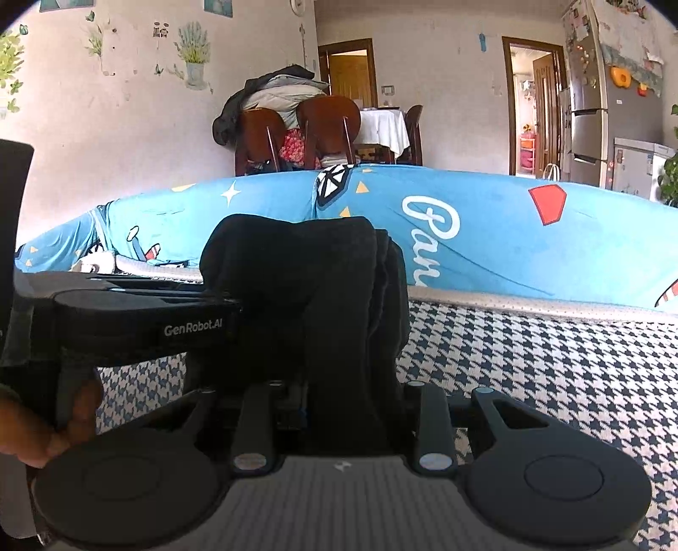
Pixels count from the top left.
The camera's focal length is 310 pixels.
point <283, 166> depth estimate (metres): 1.718
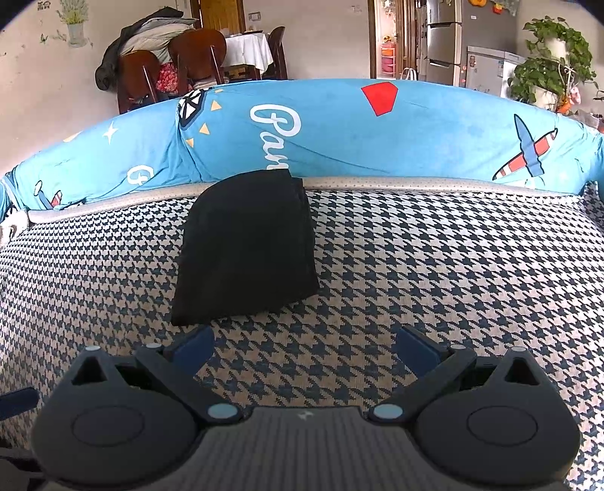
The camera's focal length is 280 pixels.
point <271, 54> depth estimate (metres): 1.538
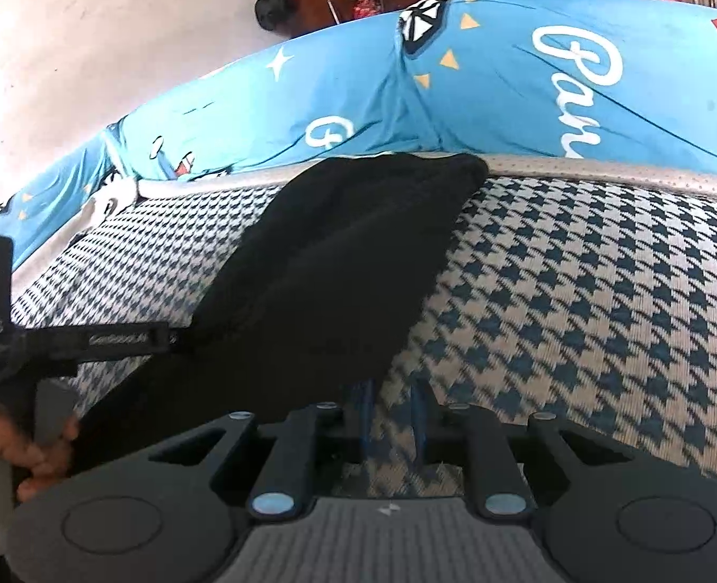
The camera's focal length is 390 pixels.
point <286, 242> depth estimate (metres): 0.308
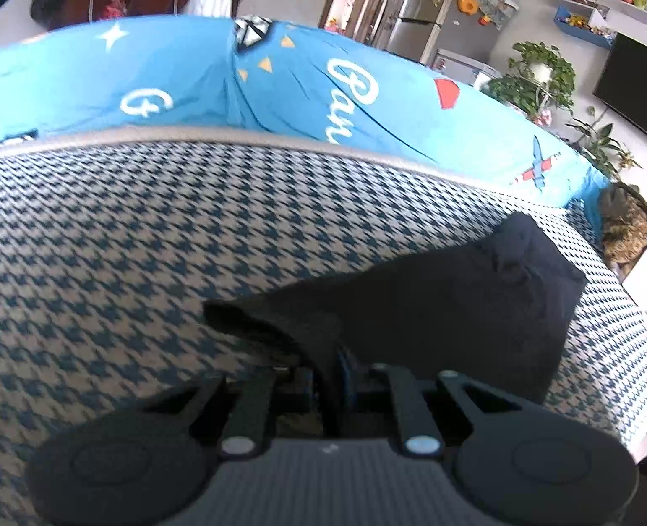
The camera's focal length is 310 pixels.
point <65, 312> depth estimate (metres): 0.164
